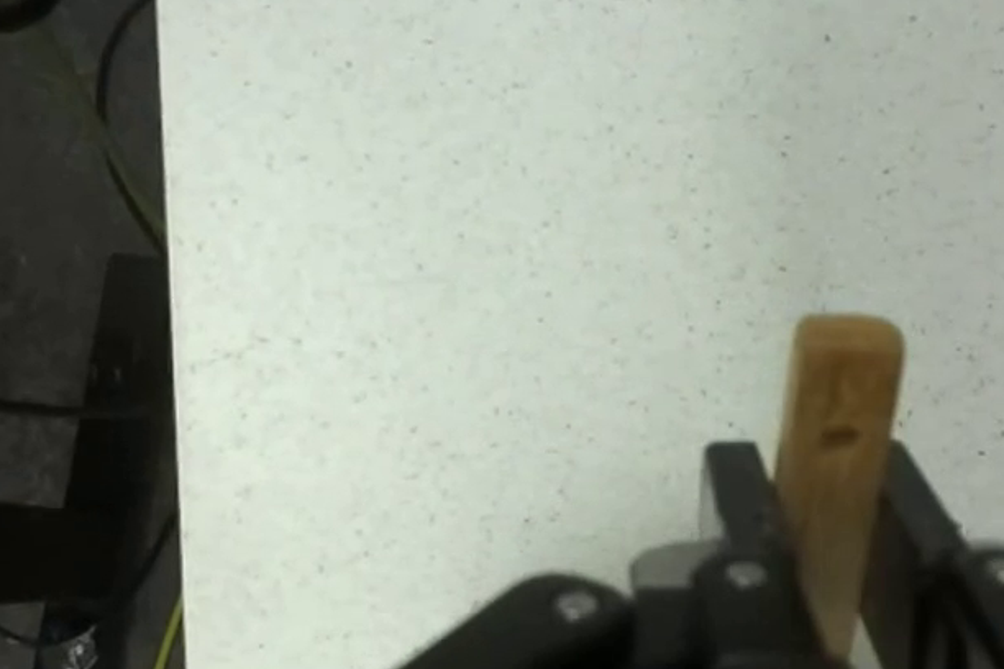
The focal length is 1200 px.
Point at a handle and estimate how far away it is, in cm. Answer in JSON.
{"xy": [840, 405], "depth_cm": 14.4}
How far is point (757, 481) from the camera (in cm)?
15.3
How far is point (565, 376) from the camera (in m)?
0.43
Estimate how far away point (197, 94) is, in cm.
44.1
